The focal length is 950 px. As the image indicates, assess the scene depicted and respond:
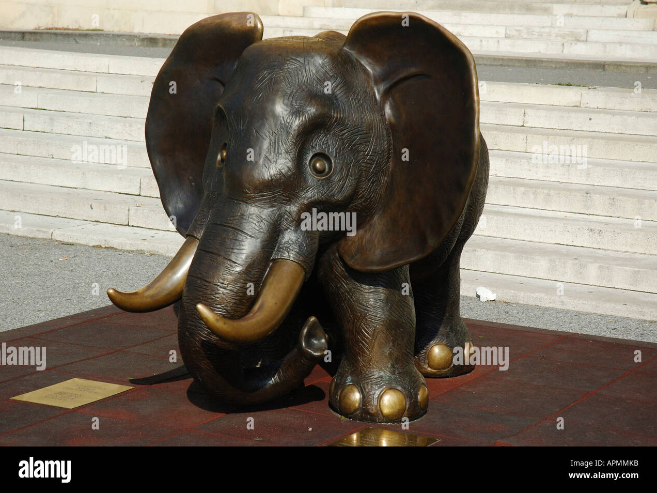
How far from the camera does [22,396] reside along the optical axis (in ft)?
14.2

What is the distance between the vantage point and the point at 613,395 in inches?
178

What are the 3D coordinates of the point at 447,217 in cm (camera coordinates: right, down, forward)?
(49, -12, 392)

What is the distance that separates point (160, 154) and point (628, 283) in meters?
3.58

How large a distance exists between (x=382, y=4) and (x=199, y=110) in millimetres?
13099

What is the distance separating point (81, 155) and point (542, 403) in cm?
648

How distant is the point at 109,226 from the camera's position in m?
8.38

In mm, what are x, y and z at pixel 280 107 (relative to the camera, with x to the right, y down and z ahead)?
(-192, -561, 3809)

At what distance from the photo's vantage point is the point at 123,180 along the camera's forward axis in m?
8.88

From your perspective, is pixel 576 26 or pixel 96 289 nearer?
pixel 96 289

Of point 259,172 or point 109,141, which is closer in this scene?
point 259,172

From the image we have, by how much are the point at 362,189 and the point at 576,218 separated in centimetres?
397

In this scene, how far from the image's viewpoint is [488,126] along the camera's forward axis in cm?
905

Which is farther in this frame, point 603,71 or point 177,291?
point 603,71

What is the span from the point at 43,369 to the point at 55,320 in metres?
1.02

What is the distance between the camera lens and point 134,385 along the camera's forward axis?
4.52 metres

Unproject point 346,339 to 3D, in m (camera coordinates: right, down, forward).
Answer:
(0.08, 0.40, 4.11)

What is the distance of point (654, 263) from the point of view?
6730 mm

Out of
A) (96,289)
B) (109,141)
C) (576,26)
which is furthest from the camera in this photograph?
(576,26)

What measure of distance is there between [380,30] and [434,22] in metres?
0.26

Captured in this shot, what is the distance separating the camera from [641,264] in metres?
6.65

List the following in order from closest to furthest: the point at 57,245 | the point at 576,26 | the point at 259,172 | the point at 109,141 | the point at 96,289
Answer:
the point at 259,172
the point at 96,289
the point at 57,245
the point at 109,141
the point at 576,26

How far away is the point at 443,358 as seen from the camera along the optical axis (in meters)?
4.74
